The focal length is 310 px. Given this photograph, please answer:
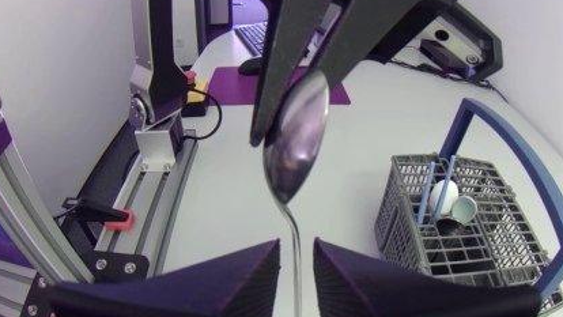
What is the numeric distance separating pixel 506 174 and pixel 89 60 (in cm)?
199.7

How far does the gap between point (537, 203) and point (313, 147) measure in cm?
59.9

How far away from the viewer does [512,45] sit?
28.94 inches

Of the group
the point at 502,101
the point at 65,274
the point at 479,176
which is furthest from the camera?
the point at 502,101

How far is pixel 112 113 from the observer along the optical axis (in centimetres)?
183.6

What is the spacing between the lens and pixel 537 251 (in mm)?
221

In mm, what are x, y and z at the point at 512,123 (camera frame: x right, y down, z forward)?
(634, -103, 679)

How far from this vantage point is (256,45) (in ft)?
3.362

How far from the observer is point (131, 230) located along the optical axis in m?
0.351

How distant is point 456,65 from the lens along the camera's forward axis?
92.2 centimetres

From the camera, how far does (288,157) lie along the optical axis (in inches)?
3.06

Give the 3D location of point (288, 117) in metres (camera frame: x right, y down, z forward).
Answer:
(0.002, -0.010, 0.077)

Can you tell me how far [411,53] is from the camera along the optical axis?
1.090m

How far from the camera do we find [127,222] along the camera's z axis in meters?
0.350

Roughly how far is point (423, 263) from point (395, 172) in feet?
0.400

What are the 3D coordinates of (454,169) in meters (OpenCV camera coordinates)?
(0.210, 0.012, 0.335)

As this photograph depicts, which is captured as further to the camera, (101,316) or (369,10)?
(369,10)

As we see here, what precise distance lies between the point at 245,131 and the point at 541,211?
603 millimetres

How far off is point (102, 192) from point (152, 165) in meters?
1.319

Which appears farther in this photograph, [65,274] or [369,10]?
[65,274]

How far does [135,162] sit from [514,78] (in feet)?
3.412

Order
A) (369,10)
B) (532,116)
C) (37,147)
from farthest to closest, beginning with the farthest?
1. (37,147)
2. (532,116)
3. (369,10)

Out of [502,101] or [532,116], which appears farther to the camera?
[502,101]
